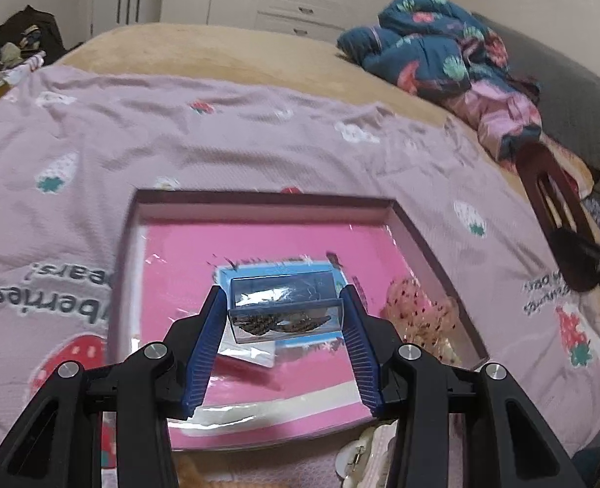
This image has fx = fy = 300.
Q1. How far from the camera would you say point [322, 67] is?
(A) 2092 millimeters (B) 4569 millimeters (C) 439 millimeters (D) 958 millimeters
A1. D

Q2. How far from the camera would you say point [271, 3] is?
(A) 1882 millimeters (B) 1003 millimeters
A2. A

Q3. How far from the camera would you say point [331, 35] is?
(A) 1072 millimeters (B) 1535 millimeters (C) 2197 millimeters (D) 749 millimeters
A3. C

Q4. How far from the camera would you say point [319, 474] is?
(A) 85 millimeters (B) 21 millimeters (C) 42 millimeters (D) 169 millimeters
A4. D

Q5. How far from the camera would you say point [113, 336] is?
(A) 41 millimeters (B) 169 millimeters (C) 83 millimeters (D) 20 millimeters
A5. B

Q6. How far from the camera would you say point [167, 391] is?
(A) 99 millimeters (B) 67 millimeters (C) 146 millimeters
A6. B

